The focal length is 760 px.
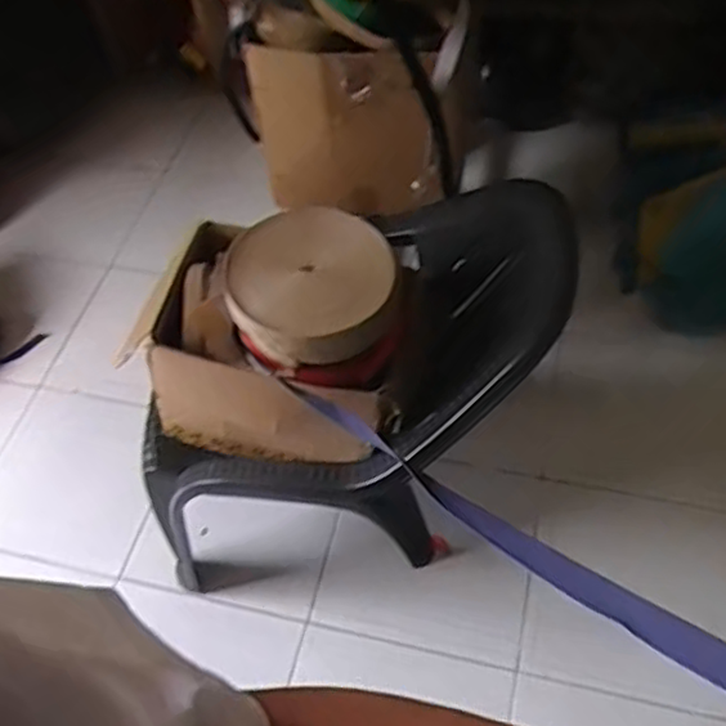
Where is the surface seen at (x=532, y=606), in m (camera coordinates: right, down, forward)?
(0.319, 0.460, 1.431)

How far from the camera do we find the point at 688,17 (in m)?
1.895

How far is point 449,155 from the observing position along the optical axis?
1276mm

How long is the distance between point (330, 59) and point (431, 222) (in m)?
0.339

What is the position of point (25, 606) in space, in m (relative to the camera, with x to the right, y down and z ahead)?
(-0.144, 0.104, 0.323)

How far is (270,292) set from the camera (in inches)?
40.66

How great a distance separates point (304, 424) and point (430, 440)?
222mm

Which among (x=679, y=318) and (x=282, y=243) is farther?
(x=679, y=318)

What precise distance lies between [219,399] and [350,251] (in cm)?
32.6

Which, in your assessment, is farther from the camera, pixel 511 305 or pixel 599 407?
pixel 599 407

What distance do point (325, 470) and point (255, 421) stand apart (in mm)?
142

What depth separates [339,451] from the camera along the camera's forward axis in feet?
3.963

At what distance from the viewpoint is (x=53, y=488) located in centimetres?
171.2

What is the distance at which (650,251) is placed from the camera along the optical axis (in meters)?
1.610

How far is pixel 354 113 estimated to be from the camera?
1241mm

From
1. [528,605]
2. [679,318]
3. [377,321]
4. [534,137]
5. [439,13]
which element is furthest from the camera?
[534,137]

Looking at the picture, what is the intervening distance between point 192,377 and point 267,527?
0.462 meters

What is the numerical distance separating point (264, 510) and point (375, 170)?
68.4 centimetres

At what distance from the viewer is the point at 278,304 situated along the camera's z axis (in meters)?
1.031

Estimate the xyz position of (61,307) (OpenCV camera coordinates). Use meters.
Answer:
(-0.752, -0.139, 1.889)

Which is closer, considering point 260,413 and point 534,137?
point 260,413

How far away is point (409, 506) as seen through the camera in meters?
1.445

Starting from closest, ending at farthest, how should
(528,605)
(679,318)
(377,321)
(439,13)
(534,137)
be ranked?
(377,321), (439,13), (528,605), (679,318), (534,137)
